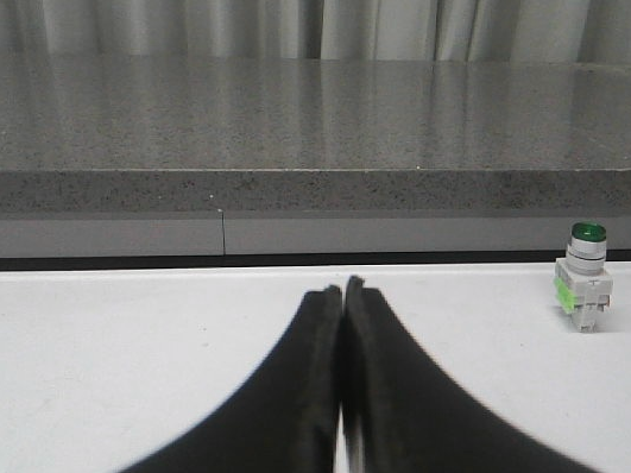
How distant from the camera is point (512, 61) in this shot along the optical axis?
108.9 centimetres

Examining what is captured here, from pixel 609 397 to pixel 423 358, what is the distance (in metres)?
0.35

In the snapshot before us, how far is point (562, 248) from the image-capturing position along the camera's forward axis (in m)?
0.55

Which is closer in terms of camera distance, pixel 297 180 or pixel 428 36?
pixel 297 180

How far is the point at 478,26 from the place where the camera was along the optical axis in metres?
1.06

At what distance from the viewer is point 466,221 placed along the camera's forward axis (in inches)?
21.35

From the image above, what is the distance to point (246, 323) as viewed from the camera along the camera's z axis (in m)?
0.46

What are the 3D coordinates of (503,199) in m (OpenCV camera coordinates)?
(0.169, -0.034, 0.517)

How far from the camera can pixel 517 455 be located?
64mm

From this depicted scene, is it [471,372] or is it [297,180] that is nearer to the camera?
[471,372]

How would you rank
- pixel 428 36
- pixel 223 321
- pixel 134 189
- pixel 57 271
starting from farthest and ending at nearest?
pixel 428 36, pixel 57 271, pixel 134 189, pixel 223 321

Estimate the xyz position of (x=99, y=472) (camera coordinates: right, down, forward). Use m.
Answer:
(-0.118, 0.129, 0.339)

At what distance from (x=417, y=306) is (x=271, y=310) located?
12.0 centimetres

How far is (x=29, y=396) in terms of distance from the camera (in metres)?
0.39

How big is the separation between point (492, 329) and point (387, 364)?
392mm

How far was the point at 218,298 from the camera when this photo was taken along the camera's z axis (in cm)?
49.8

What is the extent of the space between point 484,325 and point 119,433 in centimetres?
27.1

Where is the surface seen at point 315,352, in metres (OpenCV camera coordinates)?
(0.000, 0.019, 0.096)

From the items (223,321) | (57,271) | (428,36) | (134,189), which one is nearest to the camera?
(223,321)

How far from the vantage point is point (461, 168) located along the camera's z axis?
507 millimetres

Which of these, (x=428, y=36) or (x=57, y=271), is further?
(x=428, y=36)

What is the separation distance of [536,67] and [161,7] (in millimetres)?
698

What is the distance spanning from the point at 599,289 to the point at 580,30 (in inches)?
33.35
